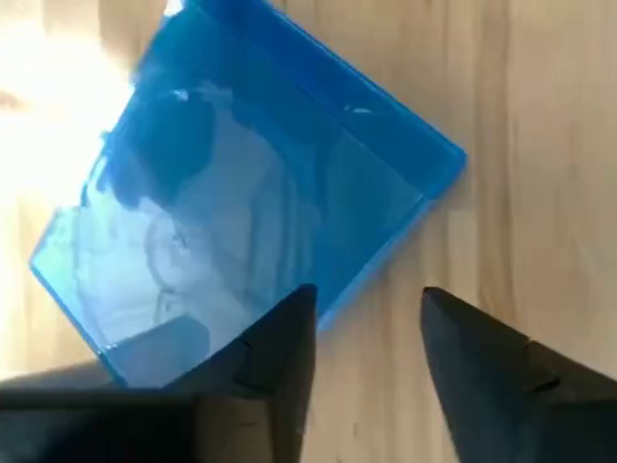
**Question:** Measure the straight-line distance from the point at column 317, row 190 to the point at column 92, row 84. (Unit: m) A rough figure will do.
**Answer:** around 0.15 meters

**Question:** Tell me: the point at column 316, row 255 or the point at column 519, row 393, which is nearer the camera?
**Answer:** the point at column 519, row 393

**Question:** Checking: how far is the point at column 569, row 217 from my camera right now? (Unit: m) A rough figure will do.
**Answer:** around 0.13 meters

**Question:** Depth to the point at column 317, row 190, please. (Unit: m) A rough figure will do.
**Answer:** around 0.17 meters

